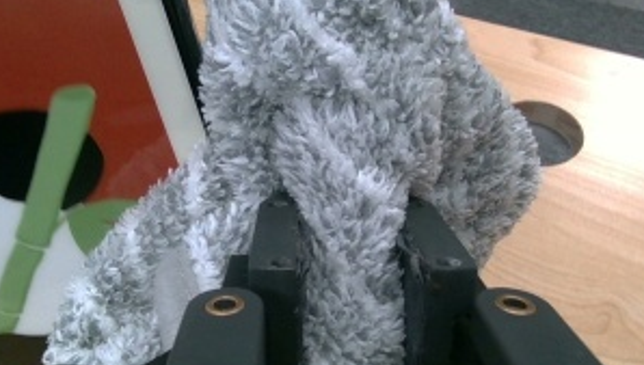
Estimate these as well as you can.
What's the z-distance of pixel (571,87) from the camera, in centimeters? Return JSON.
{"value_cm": 29.1}

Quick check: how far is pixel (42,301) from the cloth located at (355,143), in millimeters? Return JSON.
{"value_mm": 108}

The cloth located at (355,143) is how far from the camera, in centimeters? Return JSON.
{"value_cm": 8.7}

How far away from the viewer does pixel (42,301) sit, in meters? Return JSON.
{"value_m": 0.133}

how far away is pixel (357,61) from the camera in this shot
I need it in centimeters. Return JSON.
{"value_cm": 8.6}

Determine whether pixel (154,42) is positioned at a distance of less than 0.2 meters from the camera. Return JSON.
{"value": true}

